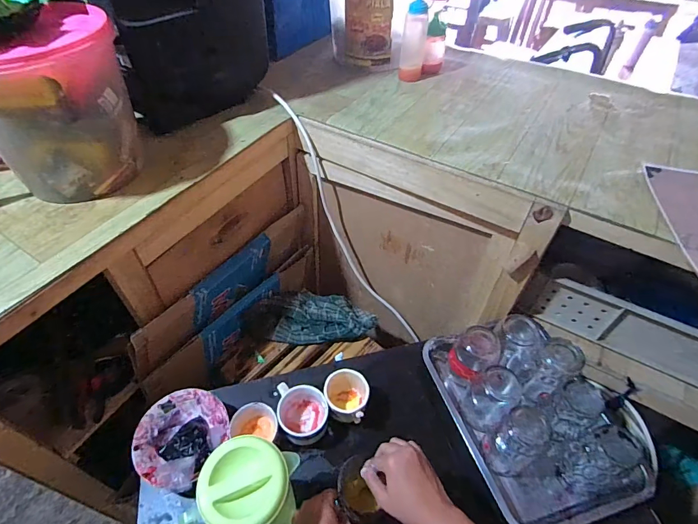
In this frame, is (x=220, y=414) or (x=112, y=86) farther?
(x=220, y=414)

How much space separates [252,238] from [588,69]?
1.036 meters

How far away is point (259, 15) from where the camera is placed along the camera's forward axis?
31.64 inches

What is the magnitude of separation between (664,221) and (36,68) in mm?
959

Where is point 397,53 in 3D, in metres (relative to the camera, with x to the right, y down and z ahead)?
(0.117, -0.521, 0.990)

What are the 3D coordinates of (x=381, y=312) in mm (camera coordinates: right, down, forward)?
(92, 148, 1163)

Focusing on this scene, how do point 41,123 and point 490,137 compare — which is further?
point 490,137

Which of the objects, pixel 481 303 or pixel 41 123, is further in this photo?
pixel 481 303

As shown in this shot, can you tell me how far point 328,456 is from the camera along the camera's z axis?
69.0cm

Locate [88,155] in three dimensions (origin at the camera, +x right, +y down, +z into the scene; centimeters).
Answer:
(-43.0, -17.5, 62.0)

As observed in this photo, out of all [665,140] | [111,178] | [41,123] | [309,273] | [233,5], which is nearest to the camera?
[41,123]

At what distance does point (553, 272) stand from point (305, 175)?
66.6cm

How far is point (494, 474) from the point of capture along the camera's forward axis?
0.670m

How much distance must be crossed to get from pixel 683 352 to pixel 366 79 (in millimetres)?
907

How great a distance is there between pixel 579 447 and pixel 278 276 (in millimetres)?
713

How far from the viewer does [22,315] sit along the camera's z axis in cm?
52.6

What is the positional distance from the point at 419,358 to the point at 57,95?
74.7cm

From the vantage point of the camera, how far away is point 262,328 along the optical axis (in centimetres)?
96.8

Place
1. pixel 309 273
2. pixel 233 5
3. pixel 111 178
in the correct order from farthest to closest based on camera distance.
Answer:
pixel 309 273
pixel 233 5
pixel 111 178

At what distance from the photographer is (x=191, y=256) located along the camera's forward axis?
77.7 centimetres

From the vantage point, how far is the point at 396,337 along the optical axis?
1.218 m

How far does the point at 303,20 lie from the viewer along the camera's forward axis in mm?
1144

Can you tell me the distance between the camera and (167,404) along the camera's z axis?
2.244 feet
